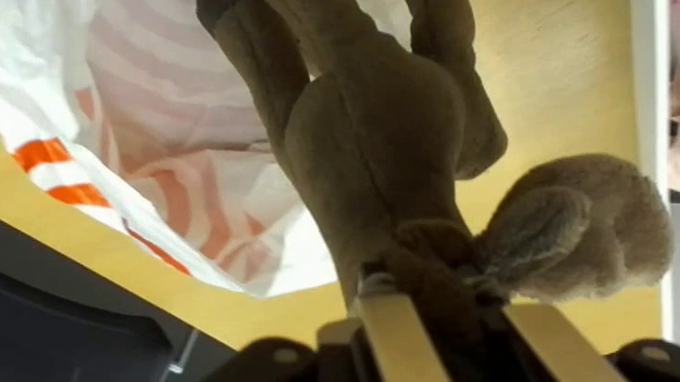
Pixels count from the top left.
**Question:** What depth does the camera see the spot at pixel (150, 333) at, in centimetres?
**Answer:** 109.2 centimetres.

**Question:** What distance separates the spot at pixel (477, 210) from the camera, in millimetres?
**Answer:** 690 millimetres.

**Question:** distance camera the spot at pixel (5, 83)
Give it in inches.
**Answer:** 20.5 inches.

